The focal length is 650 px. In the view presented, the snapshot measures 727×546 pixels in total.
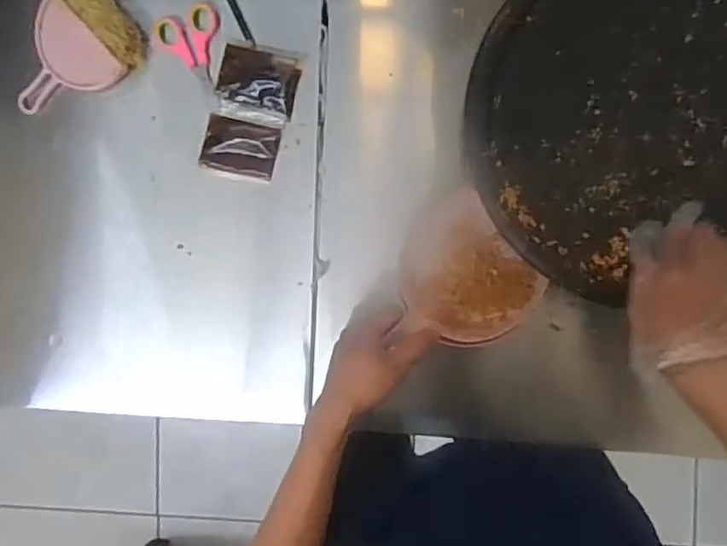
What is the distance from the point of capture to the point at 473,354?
4.310 ft

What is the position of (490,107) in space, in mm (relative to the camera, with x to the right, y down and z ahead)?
(118, -154, 609)

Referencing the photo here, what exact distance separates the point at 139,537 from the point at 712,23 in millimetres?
1777

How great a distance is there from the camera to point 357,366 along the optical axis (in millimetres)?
597

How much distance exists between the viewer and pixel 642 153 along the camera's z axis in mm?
610

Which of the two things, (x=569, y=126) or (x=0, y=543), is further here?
(x=0, y=543)

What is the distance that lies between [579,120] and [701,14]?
143 millimetres

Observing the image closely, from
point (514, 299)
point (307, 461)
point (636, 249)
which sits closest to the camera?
point (307, 461)

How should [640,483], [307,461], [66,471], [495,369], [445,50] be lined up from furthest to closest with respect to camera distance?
[66,471]
[640,483]
[495,369]
[445,50]
[307,461]

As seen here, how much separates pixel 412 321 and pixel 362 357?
0.211 ft

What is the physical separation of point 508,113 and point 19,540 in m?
1.81

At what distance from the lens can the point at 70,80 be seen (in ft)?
2.29

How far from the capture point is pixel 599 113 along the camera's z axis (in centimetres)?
61.4

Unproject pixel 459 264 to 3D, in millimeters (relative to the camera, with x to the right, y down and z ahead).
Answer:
(96, -8, 650)

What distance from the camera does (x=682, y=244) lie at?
562 millimetres

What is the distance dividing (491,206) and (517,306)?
0.11 metres

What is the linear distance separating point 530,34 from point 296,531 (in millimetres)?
478

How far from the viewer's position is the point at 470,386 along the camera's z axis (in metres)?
1.31

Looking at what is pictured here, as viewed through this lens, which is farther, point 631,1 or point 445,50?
point 445,50

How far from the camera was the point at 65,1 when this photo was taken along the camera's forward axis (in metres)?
0.70

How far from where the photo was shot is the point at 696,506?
141.1 centimetres

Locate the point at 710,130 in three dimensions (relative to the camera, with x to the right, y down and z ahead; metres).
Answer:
(0.321, -0.131, 0.604)

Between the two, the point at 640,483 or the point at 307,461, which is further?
the point at 640,483
